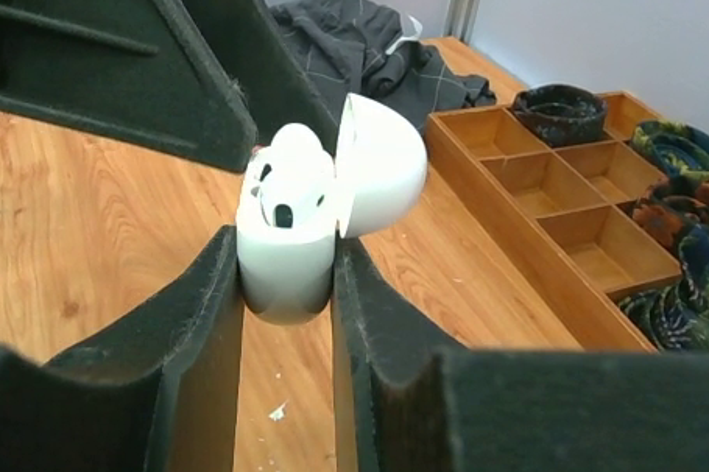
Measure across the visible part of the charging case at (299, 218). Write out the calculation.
Physical span ≈ 4.8 cm
Opposite edges: (241, 286), (393, 112)
Span in pixels = √((393 − 241)² + (286 − 112)²) = 231 px
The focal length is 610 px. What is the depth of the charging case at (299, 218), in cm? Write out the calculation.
Depth = focal length × physical span ÷ span in pixels = 610 × 4.8 ÷ 231 = 12.7 cm
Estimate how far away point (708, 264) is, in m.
0.415
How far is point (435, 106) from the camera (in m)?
0.669
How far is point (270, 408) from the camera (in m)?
0.392
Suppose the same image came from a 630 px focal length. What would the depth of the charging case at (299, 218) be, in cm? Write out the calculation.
Depth = focal length × physical span ÷ span in pixels = 630 × 4.8 ÷ 231 = 13.1 cm
